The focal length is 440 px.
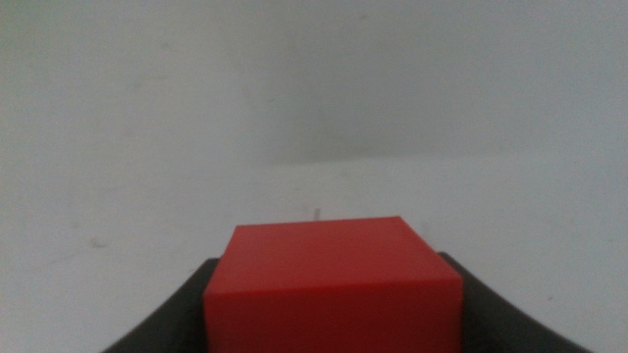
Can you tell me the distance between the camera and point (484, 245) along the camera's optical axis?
0.660 ft

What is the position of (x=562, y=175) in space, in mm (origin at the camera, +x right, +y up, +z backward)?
(109, 2, -199)

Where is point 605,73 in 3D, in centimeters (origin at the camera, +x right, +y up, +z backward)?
(12.6, 4.6, -19.5)

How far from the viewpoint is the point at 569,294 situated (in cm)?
20.8

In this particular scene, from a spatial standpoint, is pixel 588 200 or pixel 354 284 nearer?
pixel 354 284

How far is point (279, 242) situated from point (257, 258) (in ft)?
0.059

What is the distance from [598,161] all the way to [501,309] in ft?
0.486

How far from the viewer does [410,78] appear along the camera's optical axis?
0.188 meters

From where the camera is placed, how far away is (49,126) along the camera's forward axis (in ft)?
0.591

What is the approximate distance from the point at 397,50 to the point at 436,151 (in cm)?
4.6

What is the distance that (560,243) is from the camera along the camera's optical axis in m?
0.204

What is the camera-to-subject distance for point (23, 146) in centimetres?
18.1

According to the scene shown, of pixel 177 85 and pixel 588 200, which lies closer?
pixel 177 85

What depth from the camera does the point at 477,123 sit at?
0.633ft

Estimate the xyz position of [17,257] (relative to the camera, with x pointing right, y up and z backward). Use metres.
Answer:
(-0.126, -0.033, -0.187)

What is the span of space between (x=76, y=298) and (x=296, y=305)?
0.136 meters

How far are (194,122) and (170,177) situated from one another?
2.6 cm

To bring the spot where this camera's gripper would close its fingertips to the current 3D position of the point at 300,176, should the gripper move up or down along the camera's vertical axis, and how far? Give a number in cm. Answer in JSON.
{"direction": "up", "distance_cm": 2.9}

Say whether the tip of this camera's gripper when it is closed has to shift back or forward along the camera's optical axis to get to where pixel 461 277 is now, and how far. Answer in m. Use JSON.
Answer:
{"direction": "back", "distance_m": 0.020}

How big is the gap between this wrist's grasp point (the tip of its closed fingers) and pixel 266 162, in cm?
8.2

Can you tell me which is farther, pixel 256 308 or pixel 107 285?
pixel 107 285

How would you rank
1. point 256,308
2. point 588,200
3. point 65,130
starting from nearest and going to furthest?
point 256,308
point 65,130
point 588,200

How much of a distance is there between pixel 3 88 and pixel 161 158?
0.067 meters

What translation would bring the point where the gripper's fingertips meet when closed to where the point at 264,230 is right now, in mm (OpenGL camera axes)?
(-23, 10, -36)

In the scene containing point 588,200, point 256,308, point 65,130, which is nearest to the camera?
point 256,308

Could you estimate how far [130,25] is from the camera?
0.582ft

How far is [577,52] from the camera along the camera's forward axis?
0.192m
